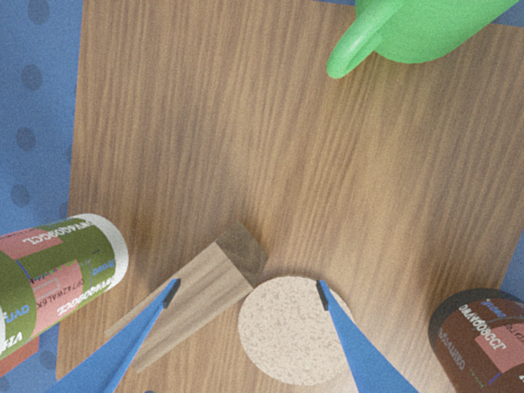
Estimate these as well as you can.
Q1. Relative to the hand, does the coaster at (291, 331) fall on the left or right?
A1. right

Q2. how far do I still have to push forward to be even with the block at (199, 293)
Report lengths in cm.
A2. 0.8 cm

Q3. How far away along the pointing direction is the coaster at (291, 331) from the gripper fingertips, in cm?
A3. 4.5 cm

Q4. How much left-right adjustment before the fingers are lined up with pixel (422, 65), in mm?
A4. right: 108 mm

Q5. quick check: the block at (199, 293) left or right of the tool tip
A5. left

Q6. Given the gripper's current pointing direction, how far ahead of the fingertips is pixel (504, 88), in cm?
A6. 3.1 cm

